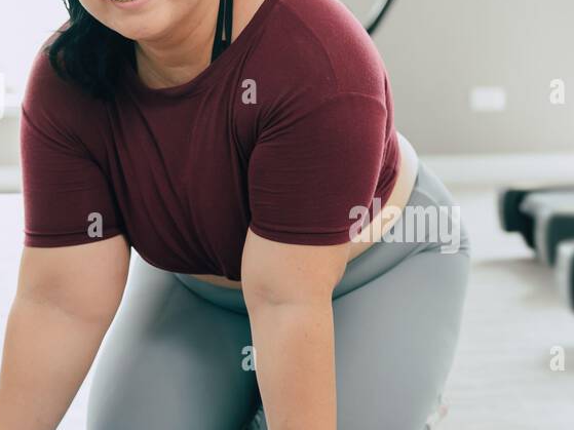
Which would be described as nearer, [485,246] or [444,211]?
[444,211]

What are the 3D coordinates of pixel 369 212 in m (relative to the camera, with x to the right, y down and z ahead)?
(0.10, 0.00, 1.60)

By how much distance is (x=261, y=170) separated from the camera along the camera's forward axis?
4.82ft

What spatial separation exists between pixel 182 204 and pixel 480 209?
3.75m

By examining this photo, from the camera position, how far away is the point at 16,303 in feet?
5.31

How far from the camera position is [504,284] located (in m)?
3.56

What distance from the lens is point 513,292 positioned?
3441mm

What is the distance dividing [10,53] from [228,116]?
5.35m

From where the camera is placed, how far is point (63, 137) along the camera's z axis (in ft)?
5.14

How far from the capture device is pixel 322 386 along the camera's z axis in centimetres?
148

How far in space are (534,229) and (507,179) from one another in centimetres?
239

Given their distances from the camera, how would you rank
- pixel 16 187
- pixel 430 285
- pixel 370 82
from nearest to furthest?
pixel 370 82 → pixel 430 285 → pixel 16 187

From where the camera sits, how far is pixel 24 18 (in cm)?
653

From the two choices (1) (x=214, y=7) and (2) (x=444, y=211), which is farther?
(2) (x=444, y=211)

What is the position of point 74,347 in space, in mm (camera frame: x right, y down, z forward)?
(-264, 166, 1612)

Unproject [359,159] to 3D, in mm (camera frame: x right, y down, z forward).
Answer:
(85, -64, 1477)

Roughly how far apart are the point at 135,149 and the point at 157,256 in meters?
0.19

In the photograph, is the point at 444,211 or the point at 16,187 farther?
the point at 16,187

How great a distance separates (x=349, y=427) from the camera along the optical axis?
1706mm

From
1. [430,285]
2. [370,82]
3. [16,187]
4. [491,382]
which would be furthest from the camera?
[16,187]

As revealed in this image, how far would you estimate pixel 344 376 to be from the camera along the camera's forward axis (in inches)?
68.5

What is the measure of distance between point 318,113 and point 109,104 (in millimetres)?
273

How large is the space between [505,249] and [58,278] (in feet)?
9.08
